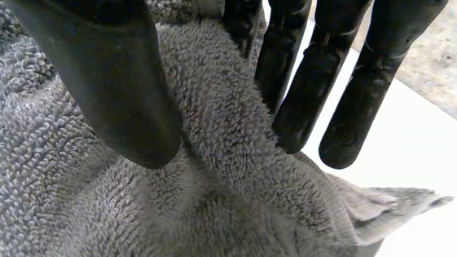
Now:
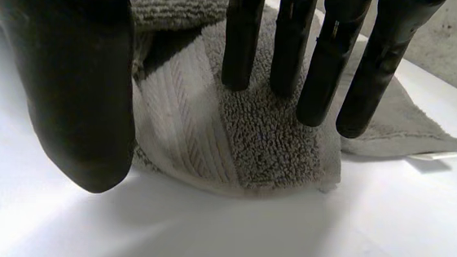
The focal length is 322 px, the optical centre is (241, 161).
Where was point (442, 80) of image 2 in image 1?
[439, 108]
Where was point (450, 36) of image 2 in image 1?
[449, 66]
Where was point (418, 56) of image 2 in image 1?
[417, 83]
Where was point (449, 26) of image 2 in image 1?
[448, 57]
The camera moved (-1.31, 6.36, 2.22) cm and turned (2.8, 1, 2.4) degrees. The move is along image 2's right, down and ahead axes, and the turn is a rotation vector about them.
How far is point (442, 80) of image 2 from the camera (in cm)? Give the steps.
In image 1: (439, 108)
Lens distortion: small
Corrected for the turn = (439, 108) rotated by (-2.8, -1, -2.4) degrees = (428, 117)
Parallax in y = 117 - 80 = 37 px
Pixels from centre = 117 - 161 = -44 px
Depth = (focal length * move down - pixels from centre * move ahead) / parallax = (322 * 6.36 - (-44) * 2.22) / 37 = (2047.92 - (-97.68)) / 37 = 2145.6 / 37 = 58.0 cm
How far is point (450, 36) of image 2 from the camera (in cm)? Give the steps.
In image 1: (449, 66)
Lens distortion: small
Corrected for the turn = (449, 66) rotated by (-2.8, -1, -2.4) degrees = (435, 76)
Parallax in y = 76 - 36 = 40 px
Pixels from centre = 76 - 161 = -85 px
Depth = (focal length * move down - pixels from centre * move ahead) / parallax = (322 * 6.36 - (-85) * 2.22) / 40 = (2047.92 - (-188.7)) / 40 = 2236.62 / 40 = 55.9 cm
